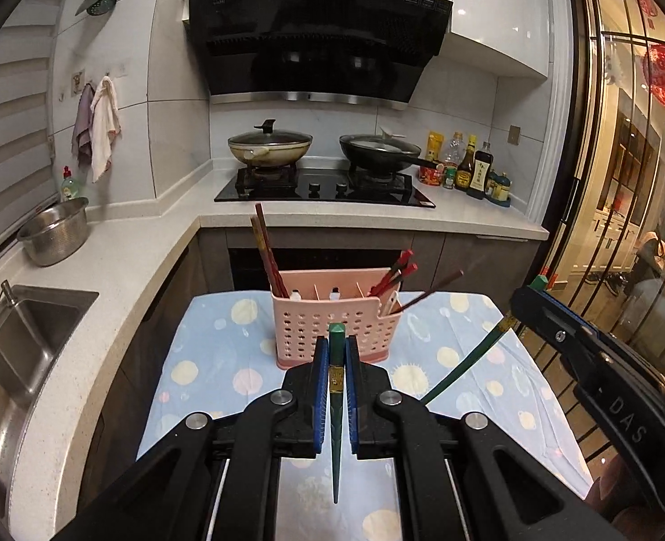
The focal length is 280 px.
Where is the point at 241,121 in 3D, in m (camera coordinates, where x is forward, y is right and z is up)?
(1.106, -0.421, 0.687)

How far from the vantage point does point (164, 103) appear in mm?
631

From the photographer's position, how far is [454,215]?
2.900 feet

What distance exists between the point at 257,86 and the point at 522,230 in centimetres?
122.3

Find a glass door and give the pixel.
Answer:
(629, 204)

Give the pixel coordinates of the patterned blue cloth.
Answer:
(209, 362)

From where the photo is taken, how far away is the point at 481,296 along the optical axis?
1.950 feet

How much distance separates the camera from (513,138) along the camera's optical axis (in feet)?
3.40

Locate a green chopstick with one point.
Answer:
(336, 430)

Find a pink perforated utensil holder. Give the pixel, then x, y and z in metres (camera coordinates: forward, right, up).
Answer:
[314,311], at (0.347, -0.023, -0.052)

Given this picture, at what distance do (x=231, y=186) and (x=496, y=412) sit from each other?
3.341ft

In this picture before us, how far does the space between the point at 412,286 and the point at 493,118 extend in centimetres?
107.2

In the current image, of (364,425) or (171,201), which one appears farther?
(171,201)

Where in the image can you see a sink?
[25,335]

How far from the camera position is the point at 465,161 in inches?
44.21

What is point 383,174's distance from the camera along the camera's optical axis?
40.33 inches

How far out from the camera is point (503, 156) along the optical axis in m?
1.14

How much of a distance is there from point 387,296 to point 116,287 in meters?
0.52

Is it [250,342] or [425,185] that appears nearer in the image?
[250,342]

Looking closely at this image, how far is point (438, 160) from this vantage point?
125.0 cm

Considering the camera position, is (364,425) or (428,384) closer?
(364,425)

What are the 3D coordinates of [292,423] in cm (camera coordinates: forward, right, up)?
(7.1, -1.2, -4.4)
